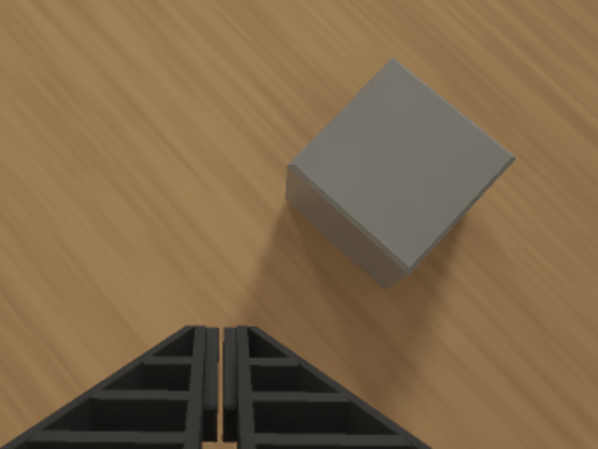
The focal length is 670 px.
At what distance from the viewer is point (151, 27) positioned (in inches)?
10.27

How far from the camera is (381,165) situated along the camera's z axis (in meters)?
0.20

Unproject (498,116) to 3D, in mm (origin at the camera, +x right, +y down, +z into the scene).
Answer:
(73, -40, 258)

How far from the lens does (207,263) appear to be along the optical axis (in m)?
0.24

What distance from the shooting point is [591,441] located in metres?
0.24

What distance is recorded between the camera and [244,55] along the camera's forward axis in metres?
0.26

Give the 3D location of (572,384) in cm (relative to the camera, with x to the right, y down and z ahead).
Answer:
(9.1, 5.4, 24.1)

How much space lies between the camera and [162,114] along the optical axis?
25.4 centimetres

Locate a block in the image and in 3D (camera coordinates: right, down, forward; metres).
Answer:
(393, 174), at (0.027, -0.015, 0.203)

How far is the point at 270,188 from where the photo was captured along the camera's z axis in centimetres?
25.0

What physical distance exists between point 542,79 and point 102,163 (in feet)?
0.55

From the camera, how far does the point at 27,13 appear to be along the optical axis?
260 mm
